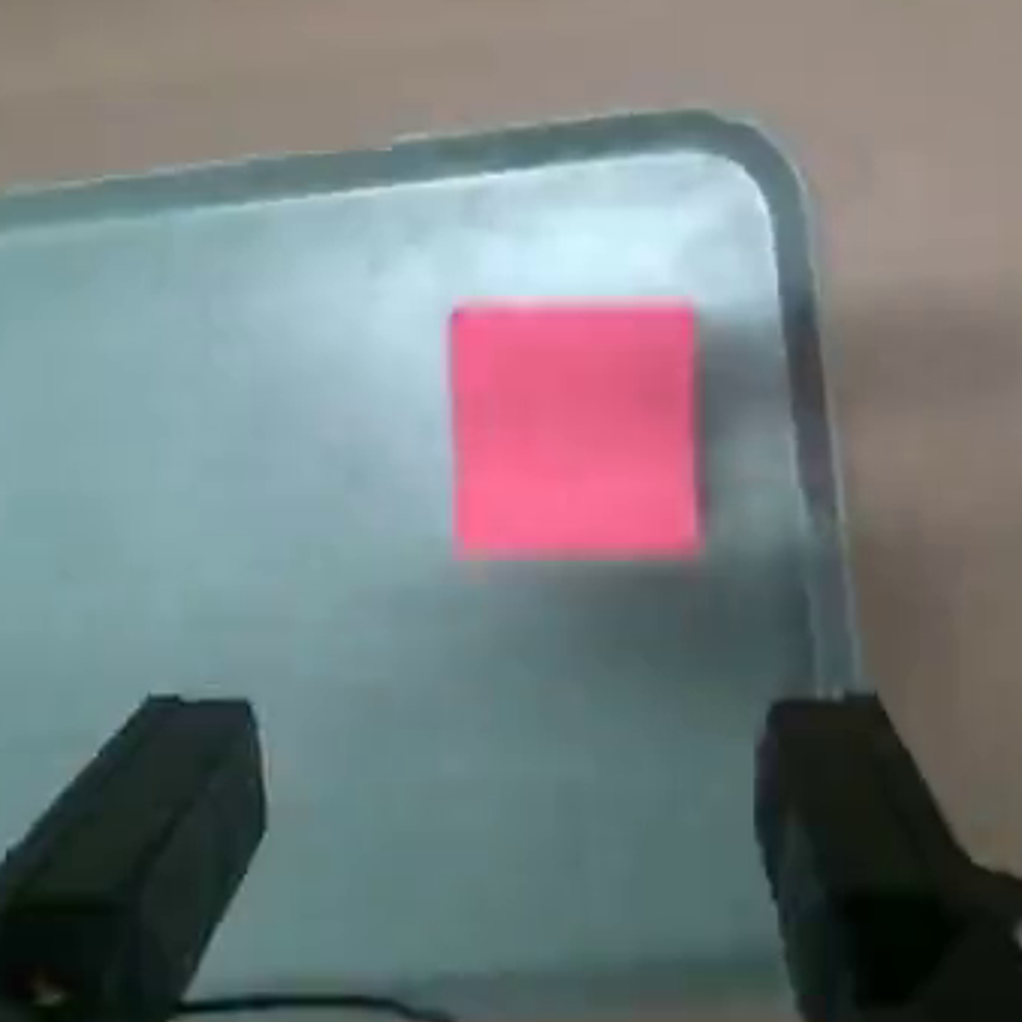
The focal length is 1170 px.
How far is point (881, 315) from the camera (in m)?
0.330
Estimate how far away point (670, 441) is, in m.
0.276
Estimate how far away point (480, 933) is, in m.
0.346
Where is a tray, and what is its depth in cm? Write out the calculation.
Location: (25, 462)
Edges: (213, 167), (306, 987)
Apparent span = sqrt((306 - 213)^2 + (987 - 167)^2) = 825 px
Actual span: about 25.0 cm
Depth = focal length * actual span / apparent span = 1170 * 25.0 / 825 = 35.5 cm
